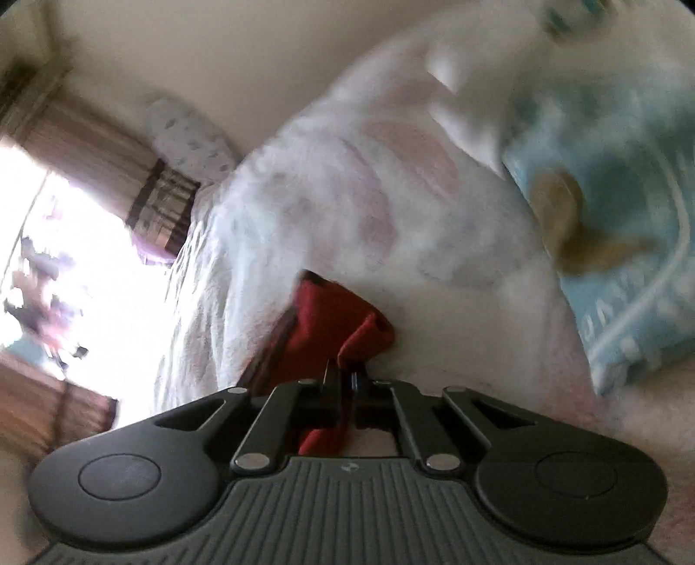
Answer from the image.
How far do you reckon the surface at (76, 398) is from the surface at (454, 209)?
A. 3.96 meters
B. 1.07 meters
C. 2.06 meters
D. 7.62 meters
C
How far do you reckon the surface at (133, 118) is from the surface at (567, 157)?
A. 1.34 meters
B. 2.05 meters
B
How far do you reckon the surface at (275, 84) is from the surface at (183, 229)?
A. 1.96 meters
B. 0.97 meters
B
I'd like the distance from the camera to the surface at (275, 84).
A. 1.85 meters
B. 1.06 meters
B
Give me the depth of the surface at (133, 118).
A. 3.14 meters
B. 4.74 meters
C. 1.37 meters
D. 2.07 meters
C
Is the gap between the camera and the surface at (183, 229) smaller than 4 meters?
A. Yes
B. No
A
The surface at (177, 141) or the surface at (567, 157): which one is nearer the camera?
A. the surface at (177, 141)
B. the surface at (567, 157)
B
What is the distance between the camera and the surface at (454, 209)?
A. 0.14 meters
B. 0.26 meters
A
